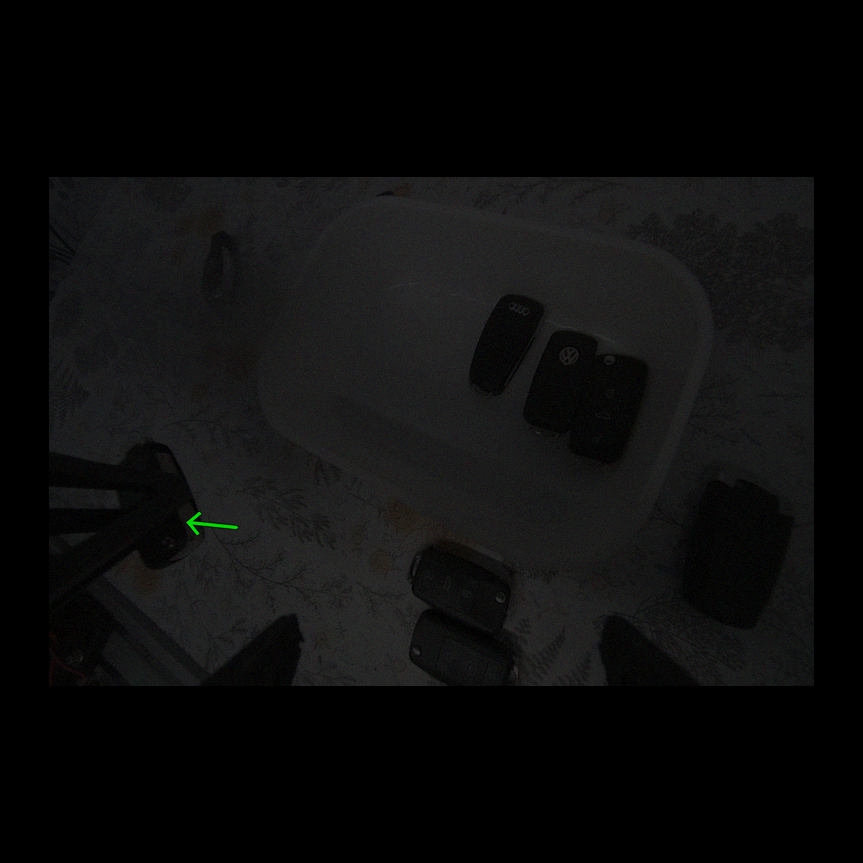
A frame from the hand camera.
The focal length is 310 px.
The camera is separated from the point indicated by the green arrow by 0.172 m.
